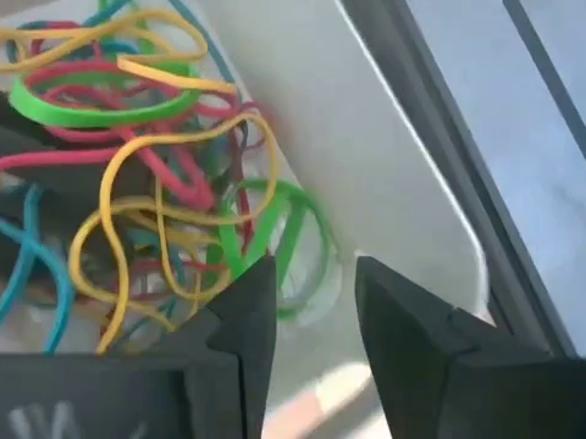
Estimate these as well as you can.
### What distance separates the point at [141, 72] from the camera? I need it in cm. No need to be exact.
14cm.

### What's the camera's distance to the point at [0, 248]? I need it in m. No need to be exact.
0.13m.

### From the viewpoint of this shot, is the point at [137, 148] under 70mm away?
No.

